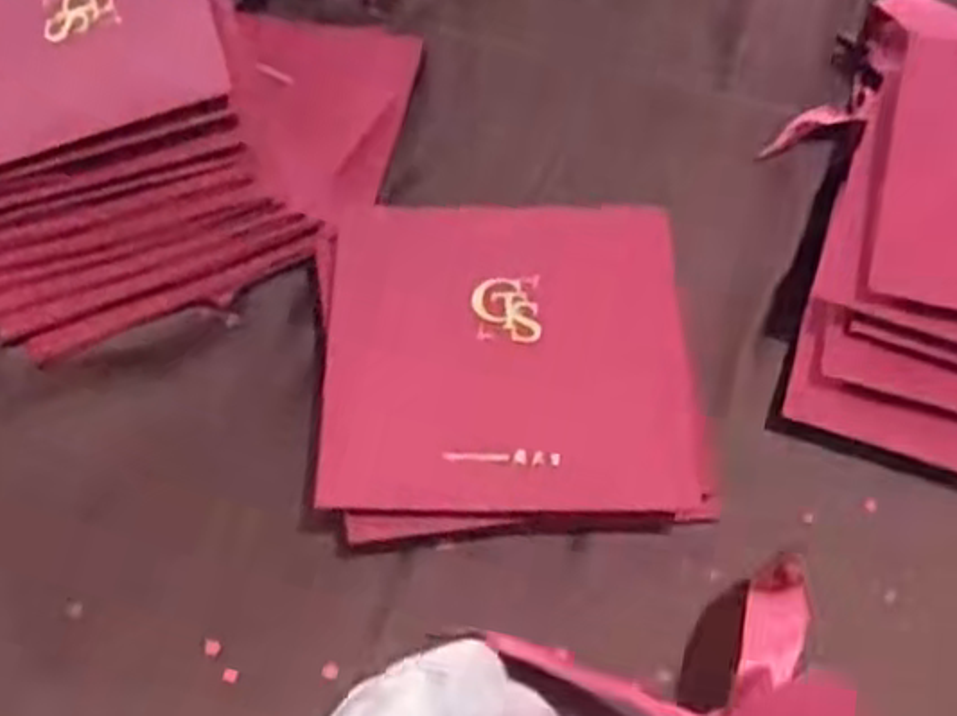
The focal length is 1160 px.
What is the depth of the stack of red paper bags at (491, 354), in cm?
46.2
